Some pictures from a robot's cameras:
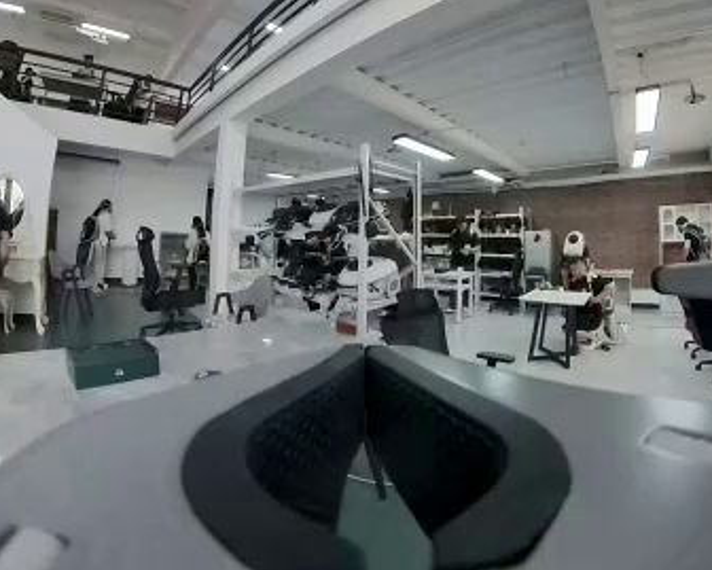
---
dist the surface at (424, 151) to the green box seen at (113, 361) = 3.84 m
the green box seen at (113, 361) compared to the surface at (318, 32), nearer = the green box seen at (113, 361)
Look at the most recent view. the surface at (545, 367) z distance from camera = 3.32 m
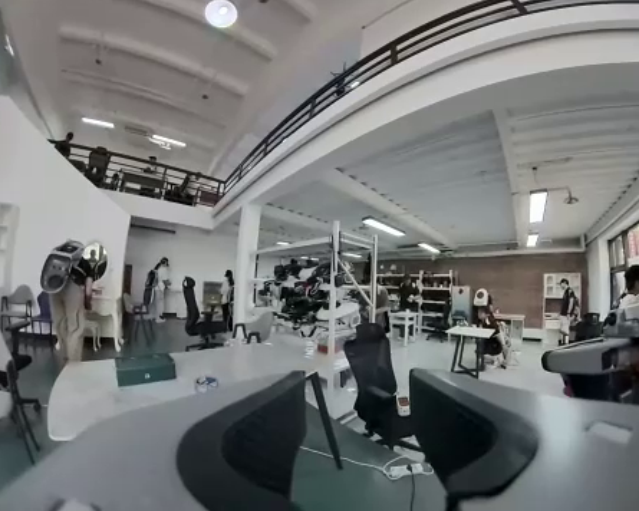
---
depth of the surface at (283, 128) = 3.87 m
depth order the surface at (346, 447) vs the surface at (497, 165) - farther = the surface at (497, 165)
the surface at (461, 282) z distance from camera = 5.47 m
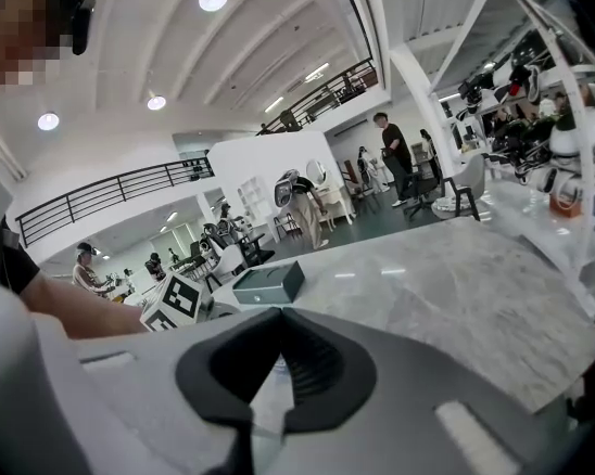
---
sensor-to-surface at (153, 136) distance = 3.84 m
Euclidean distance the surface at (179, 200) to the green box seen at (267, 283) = 5.60 m
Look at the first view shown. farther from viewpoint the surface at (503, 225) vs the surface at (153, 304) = the surface at (503, 225)
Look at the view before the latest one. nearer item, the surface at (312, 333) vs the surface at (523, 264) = the surface at (312, 333)
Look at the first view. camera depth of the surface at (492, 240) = 6.15 m
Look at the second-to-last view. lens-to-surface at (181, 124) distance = 6.71 m
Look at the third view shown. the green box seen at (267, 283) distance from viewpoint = 0.56 m
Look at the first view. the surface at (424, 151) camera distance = 3.75 m
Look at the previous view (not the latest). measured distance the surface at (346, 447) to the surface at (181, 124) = 9.61 m
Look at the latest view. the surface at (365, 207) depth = 4.14 m
